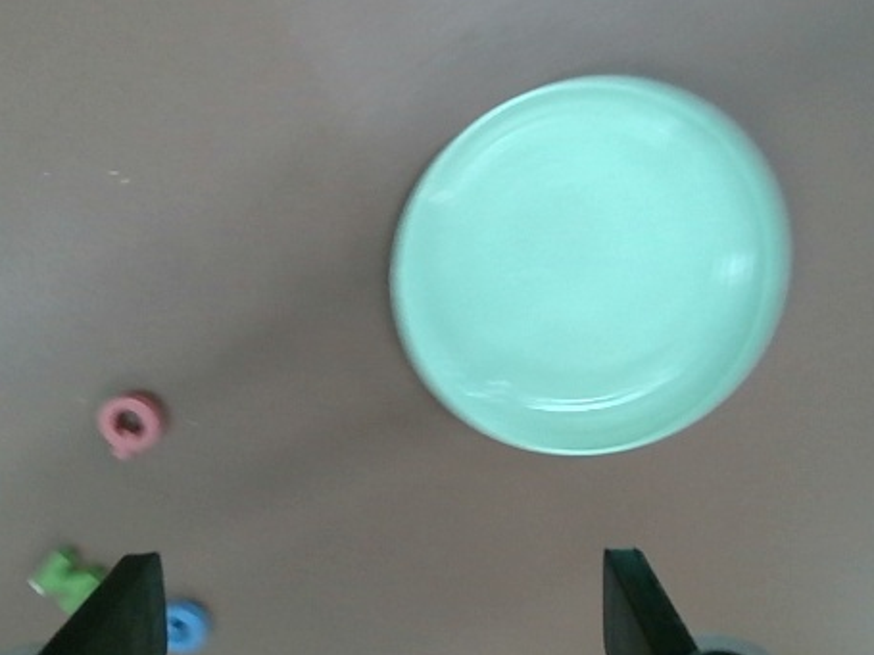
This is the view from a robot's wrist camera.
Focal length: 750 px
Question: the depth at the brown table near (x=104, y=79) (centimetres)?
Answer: 37.5 centimetres

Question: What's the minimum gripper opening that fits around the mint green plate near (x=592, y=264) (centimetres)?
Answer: 20.4 centimetres

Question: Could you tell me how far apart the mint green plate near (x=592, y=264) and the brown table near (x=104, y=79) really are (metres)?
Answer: 0.270 metres

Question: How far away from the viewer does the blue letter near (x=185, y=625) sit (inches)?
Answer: 18.0 inches

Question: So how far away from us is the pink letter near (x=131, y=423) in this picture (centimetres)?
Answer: 42.6 centimetres

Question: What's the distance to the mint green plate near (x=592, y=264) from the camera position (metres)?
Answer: 0.400 metres

